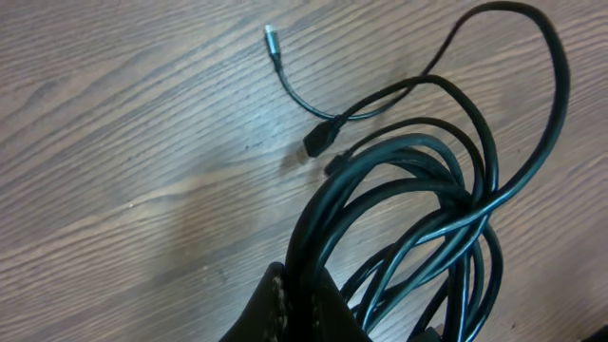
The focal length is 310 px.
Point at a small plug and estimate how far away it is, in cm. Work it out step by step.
Location: (319, 139)
Edges: (307, 151), (336, 122)
Size in the image = sqrt((336 - 307)^2 + (151 - 122)^2) = 41 px
Real size ≈ 4.1 cm
Distance = focal length * real size / size in the image = 310 * 4.1 / 41 = 31.0 cm
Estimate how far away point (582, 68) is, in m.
0.37
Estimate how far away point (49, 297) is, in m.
0.26
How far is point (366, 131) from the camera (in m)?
0.32
